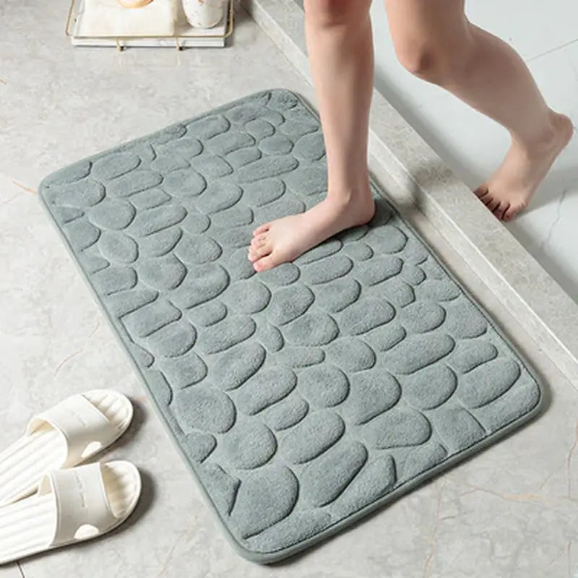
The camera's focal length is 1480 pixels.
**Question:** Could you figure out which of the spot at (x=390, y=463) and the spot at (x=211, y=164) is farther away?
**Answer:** It would be the spot at (x=211, y=164).

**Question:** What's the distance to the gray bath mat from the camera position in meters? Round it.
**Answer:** Maybe 2.3 m.

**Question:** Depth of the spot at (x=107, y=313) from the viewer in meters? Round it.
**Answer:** About 2.3 m.

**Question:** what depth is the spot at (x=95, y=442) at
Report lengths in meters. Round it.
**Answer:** I'd estimate 2.2 m.

